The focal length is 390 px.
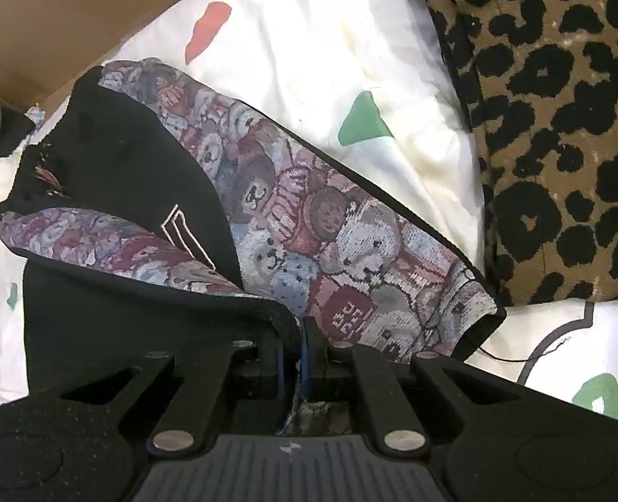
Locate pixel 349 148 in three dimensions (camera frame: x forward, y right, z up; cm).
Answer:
(21.1, 2.3, 5.6)

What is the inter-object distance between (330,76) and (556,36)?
149 millimetres

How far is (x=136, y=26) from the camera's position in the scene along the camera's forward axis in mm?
498

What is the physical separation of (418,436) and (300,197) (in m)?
0.164

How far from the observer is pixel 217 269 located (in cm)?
24.5

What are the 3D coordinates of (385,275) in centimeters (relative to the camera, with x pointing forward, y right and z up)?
(17.6, 3.5, -1.1)

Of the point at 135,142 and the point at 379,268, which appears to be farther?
the point at 135,142

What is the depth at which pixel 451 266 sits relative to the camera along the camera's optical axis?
157mm

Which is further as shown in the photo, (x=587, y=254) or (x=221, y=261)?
(x=221, y=261)

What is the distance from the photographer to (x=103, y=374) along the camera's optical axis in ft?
0.258

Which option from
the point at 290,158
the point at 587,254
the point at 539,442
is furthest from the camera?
the point at 290,158

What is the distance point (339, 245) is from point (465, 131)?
9.0 centimetres

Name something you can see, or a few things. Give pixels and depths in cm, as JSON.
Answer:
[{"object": "white bedsheet", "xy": [307, 34], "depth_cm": 25.8}, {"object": "leopard cushion", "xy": [588, 87], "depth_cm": 12.5}]

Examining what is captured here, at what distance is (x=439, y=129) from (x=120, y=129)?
32.7 centimetres

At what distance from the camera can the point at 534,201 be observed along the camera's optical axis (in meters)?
0.143

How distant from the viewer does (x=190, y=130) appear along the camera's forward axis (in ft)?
0.985

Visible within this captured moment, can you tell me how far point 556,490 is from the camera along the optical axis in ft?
0.145

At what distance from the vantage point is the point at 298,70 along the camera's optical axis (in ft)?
0.832
